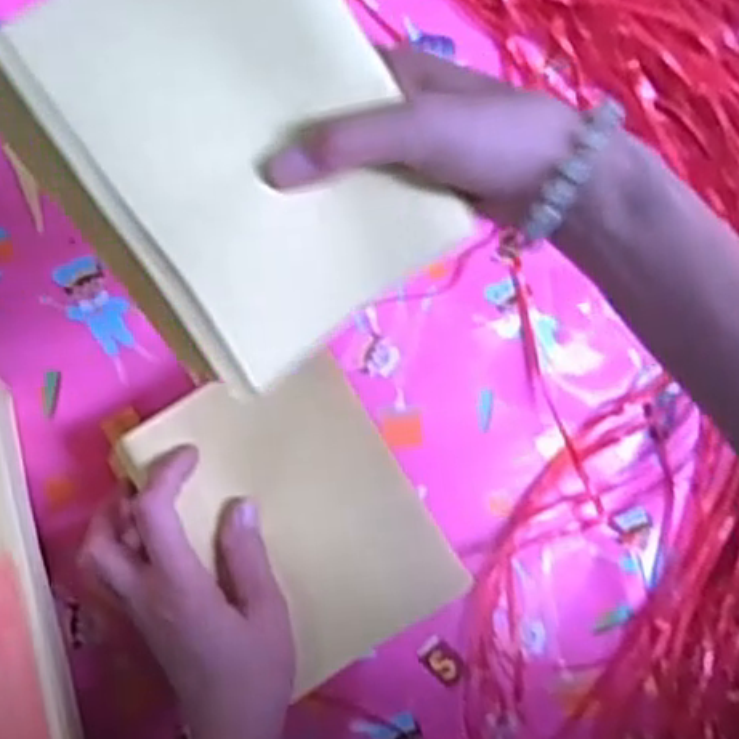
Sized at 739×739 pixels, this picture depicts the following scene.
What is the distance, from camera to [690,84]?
63.8cm

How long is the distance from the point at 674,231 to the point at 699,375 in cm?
5.3

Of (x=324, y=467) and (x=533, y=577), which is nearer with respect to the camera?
(x=324, y=467)

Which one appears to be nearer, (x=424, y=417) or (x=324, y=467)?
(x=324, y=467)

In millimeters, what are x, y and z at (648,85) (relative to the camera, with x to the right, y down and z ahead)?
(158, -164, 644)

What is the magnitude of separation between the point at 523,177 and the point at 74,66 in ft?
0.545

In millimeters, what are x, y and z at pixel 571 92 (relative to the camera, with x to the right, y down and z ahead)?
(116, -164, 651)

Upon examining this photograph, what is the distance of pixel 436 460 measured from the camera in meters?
0.626

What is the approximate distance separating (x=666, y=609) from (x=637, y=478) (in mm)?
75

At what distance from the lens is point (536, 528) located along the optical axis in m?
0.622

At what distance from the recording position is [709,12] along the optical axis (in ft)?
2.156

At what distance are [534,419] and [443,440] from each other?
0.176 ft

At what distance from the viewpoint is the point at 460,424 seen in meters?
0.630

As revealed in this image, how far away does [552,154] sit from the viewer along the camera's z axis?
396 mm

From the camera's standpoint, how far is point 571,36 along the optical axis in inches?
25.36

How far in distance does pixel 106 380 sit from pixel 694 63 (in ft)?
1.249

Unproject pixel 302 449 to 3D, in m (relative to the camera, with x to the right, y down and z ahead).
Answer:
(-0.036, 0.041, 0.543)

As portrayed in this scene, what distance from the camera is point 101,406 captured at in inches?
23.06

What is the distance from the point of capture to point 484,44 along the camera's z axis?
648 mm

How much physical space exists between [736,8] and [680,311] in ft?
1.108
